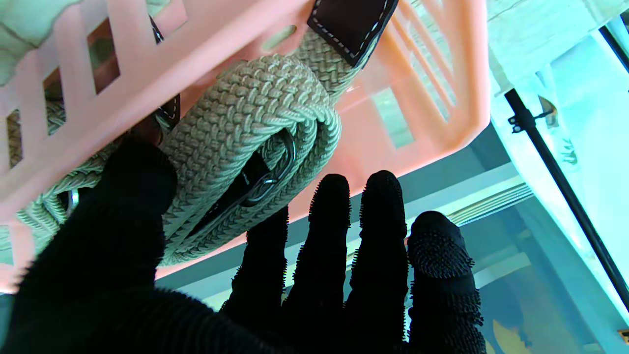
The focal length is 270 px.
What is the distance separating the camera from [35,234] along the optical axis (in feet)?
0.578

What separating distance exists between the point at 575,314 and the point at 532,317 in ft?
0.282

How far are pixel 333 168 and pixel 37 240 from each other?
202 mm

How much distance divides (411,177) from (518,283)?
28.0cm

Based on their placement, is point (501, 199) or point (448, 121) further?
point (501, 199)

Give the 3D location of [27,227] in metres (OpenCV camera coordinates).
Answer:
(-0.184, 0.027, 0.173)

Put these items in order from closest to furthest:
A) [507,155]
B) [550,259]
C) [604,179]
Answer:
[550,259], [507,155], [604,179]

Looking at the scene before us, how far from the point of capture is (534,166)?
57.2 cm

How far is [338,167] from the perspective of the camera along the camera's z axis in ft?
0.578

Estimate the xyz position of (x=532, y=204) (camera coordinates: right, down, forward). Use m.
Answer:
(0.474, 0.039, 0.559)

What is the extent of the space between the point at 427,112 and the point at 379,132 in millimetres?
29

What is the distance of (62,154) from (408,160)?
0.510 ft

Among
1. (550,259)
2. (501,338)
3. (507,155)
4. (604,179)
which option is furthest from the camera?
(604,179)

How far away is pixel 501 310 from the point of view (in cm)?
48.5

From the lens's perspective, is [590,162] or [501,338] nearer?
[501,338]

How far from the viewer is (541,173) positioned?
0.569 meters

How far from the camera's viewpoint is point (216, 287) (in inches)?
17.22

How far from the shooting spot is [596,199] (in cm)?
109.1

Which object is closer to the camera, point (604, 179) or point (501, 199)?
point (501, 199)

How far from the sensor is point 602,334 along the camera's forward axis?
0.476m

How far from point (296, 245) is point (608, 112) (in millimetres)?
1340

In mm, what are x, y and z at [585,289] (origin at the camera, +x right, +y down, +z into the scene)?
(533, 198, 504)

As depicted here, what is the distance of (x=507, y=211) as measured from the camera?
1.820ft
